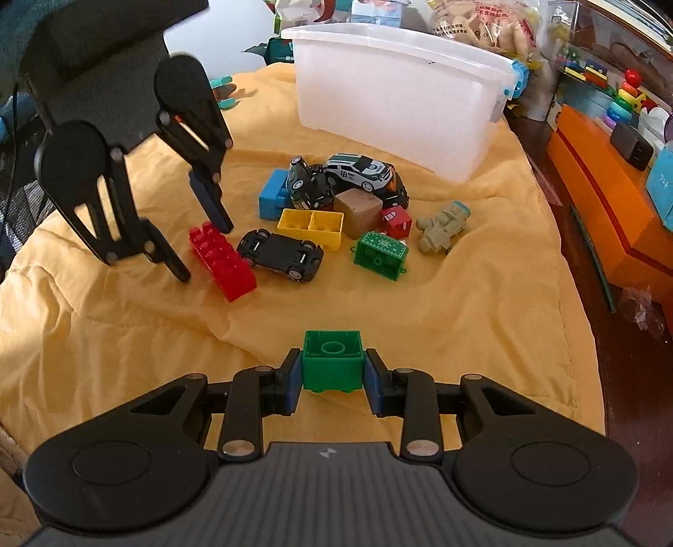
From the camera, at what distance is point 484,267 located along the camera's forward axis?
0.752 ft

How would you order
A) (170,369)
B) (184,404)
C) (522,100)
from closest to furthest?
(184,404), (170,369), (522,100)

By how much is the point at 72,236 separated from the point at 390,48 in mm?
373

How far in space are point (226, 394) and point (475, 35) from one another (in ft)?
2.147

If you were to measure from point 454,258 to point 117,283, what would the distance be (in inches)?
10.62

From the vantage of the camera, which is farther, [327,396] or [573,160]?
[573,160]

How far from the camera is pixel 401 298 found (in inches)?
8.65

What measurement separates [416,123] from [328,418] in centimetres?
28.7

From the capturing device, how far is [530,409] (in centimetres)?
6.5

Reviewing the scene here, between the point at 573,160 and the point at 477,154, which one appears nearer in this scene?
the point at 477,154

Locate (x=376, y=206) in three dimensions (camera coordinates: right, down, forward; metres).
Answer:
(0.035, -0.063, 0.247)

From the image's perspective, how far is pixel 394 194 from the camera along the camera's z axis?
264 millimetres

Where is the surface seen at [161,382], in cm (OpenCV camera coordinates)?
(-11.1, 6.3, 17.3)

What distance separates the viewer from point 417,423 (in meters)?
0.066

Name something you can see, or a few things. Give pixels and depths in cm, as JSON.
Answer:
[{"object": "yellow cloth", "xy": [484, 295], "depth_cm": 21.5}, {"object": "small green brick", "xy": [333, 361], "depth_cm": 12.8}]

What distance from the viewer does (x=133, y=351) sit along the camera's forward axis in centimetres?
18.0

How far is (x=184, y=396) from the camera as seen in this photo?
7.3 centimetres

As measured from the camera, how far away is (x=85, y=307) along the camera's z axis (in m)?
0.195
